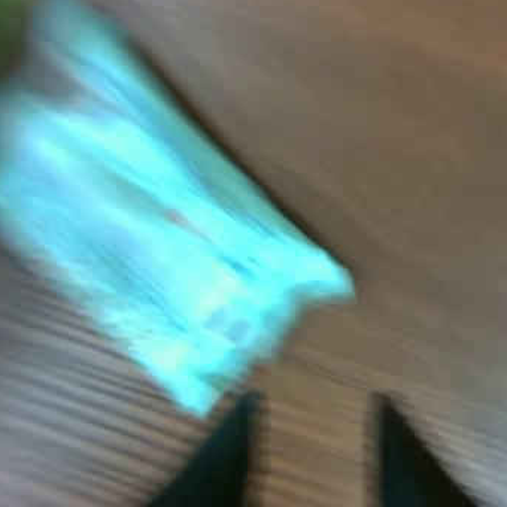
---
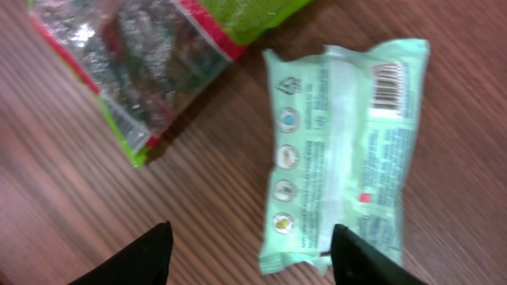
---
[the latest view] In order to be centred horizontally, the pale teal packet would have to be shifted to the left.
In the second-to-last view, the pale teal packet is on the left.
